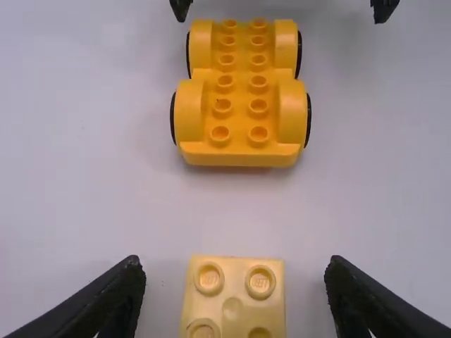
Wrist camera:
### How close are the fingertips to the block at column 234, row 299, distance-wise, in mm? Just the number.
12

